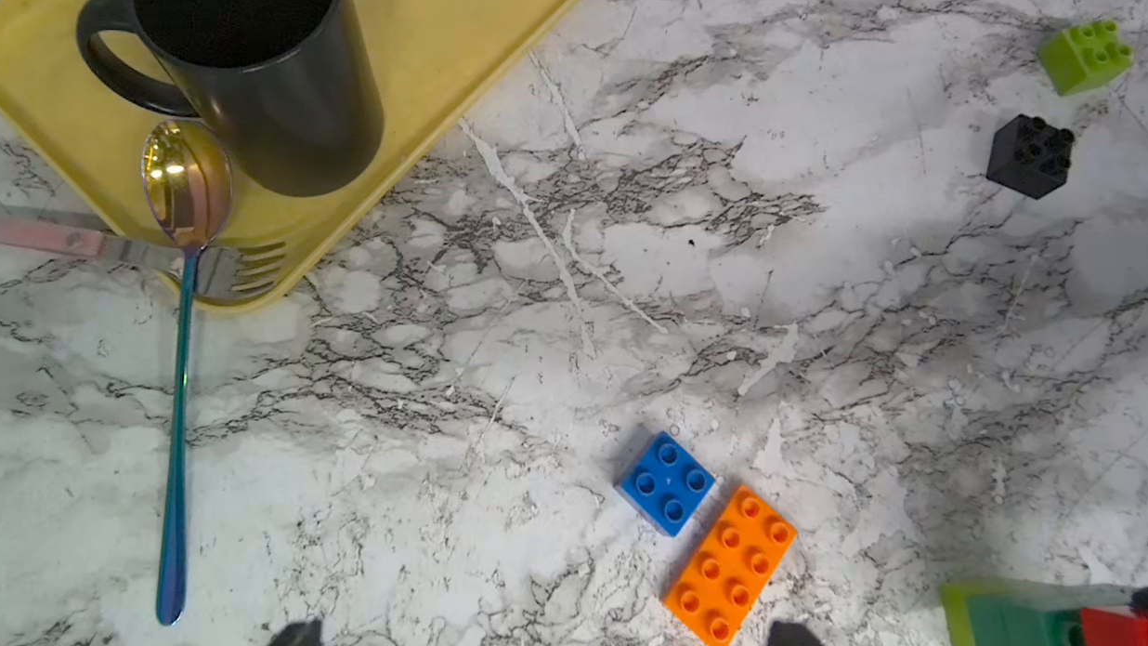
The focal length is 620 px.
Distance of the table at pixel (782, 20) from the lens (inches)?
14.4 in
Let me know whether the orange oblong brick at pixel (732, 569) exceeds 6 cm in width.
no
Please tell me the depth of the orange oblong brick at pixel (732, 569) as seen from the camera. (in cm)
27.5 cm
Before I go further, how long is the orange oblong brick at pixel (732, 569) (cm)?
6.2 cm
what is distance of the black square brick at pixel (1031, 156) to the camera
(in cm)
33.0 cm
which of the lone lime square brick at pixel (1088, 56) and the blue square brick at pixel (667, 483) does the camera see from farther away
the lone lime square brick
